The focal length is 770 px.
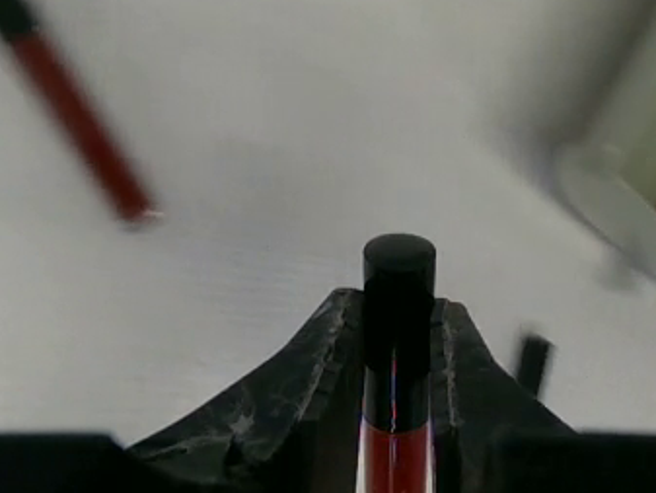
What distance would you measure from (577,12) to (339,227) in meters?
0.131

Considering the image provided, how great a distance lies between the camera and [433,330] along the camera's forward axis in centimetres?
12.2

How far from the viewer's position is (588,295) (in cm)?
33.9

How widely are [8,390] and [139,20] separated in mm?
123

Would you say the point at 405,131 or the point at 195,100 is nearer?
the point at 195,100

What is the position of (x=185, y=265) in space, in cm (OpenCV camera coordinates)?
(-4.7, 0.6, 26.5)

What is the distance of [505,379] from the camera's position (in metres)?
0.098

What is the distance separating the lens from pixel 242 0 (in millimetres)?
249

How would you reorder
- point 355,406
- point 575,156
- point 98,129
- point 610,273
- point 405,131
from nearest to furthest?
1. point 355,406
2. point 98,129
3. point 575,156
4. point 405,131
5. point 610,273

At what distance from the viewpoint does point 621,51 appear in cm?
31.1

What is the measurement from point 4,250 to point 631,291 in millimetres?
263

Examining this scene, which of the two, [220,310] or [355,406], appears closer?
[355,406]

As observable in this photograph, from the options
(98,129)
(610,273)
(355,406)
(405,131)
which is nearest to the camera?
(355,406)

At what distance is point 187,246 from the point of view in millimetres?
264

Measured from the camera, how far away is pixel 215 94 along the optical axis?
0.254 m

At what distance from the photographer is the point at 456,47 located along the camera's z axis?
0.282m

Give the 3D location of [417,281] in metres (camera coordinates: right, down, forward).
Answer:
(0.016, 0.006, 0.131)

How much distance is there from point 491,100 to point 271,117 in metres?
0.089

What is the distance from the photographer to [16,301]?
24.9 centimetres

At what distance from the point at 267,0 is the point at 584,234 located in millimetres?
171

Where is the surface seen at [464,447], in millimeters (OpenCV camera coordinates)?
(13, 20, 75)

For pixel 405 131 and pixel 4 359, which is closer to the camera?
pixel 4 359

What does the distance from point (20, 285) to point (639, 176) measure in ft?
0.791
